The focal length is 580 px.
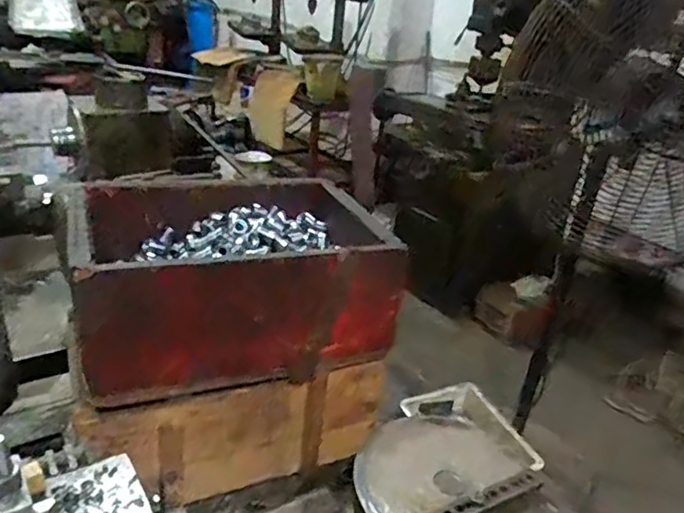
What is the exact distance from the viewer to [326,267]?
2.027ft

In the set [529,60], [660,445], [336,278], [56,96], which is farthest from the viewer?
[56,96]

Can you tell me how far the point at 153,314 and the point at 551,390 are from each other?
1.939 meters

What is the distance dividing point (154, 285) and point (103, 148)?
0.780 meters

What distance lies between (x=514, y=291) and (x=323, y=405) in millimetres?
1990

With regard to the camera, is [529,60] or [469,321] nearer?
[529,60]

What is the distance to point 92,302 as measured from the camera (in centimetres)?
54.1

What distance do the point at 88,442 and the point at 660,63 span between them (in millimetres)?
1252

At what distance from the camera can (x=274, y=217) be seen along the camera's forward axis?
77.8 centimetres

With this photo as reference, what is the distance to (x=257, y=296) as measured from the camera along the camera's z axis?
1.994 ft

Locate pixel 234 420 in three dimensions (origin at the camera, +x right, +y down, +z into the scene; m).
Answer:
(-0.124, 0.189, 0.671)

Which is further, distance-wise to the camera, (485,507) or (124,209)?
(124,209)

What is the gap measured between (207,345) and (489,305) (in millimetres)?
2138

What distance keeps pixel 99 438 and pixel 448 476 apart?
0.357 m

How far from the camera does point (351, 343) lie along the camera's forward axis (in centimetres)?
70.0

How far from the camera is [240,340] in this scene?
625 mm

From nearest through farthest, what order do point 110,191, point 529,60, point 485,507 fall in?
point 485,507, point 110,191, point 529,60

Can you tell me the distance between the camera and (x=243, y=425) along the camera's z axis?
681 mm

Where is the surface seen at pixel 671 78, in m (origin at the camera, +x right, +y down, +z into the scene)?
(0.649, -0.350, 1.141)

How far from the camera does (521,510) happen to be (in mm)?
555

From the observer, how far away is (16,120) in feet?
7.941

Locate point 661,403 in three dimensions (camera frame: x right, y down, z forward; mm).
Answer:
(1159, 533, 2102)

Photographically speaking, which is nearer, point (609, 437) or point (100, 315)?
point (100, 315)
